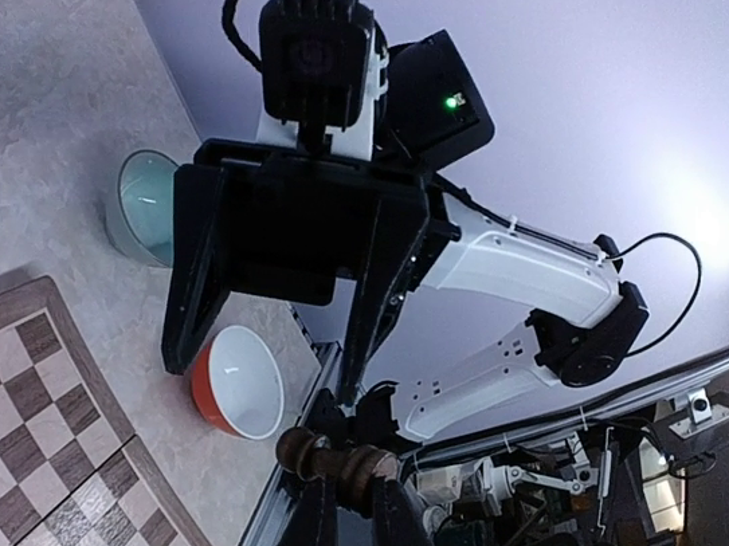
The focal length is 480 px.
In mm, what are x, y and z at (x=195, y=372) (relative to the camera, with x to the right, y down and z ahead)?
(-161, 95, 427)

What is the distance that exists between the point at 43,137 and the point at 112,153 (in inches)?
3.54

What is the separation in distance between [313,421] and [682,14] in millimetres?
778

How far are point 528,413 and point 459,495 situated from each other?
26.1cm

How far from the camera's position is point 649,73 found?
53.8cm

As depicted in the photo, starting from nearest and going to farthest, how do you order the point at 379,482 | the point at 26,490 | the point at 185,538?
the point at 379,482
the point at 26,490
the point at 185,538

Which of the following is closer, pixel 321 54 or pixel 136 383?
pixel 321 54

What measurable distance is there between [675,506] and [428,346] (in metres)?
4.40

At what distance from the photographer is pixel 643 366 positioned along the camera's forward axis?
0.72 metres

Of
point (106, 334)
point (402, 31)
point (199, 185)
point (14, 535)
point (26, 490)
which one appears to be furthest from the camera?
point (402, 31)

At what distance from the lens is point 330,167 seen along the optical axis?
189 mm

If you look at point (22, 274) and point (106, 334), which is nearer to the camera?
point (22, 274)

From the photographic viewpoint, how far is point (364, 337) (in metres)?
0.16

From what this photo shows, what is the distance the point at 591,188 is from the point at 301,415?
0.52m

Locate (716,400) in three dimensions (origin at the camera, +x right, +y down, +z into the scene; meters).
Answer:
(0.641, 0.234, 0.678)

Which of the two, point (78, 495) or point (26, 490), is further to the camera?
point (78, 495)

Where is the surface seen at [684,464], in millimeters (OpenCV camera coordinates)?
(498, 299, 580)

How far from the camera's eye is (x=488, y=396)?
491 millimetres

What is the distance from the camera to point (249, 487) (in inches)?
18.59

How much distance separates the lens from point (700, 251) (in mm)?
618

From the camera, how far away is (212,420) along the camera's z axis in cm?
42.0

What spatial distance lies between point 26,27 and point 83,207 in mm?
212

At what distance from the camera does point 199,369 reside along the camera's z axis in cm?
42.2
